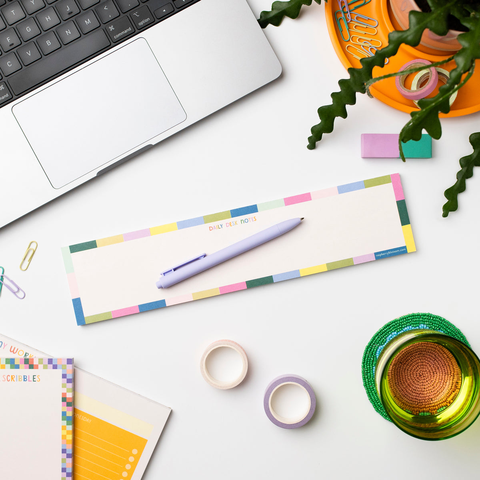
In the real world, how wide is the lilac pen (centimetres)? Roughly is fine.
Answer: 1 cm
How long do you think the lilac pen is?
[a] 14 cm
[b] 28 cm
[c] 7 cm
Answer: [a] 14 cm
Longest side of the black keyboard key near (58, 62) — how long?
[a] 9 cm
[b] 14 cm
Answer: [a] 9 cm
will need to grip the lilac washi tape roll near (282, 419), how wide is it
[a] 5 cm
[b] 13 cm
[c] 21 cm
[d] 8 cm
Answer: [a] 5 cm
